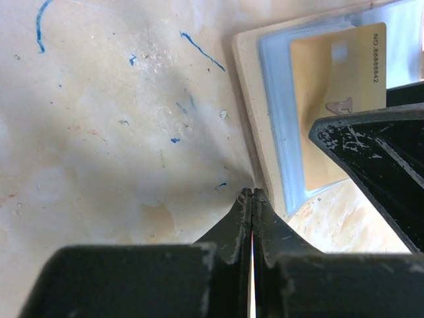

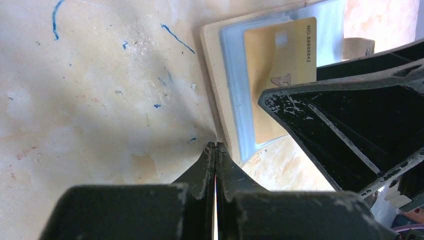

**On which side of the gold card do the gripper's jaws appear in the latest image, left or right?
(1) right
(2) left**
(2)

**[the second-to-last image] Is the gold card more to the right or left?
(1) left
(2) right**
(2)

